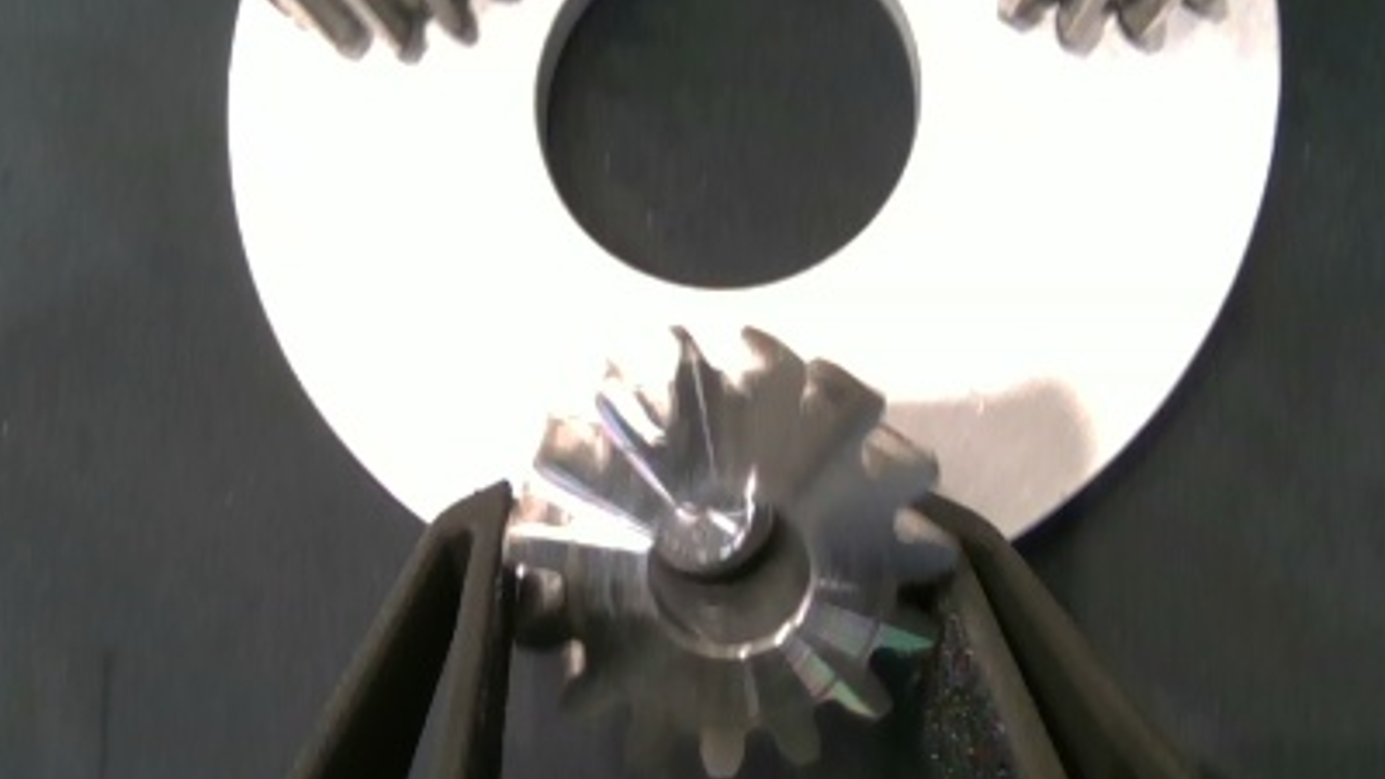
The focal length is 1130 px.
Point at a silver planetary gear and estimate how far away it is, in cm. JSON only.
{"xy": [725, 538], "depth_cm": 10.3}
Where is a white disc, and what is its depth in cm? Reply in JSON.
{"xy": [1016, 302], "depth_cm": 15.3}
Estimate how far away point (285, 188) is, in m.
0.16
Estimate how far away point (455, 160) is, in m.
0.16
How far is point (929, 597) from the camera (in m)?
0.11
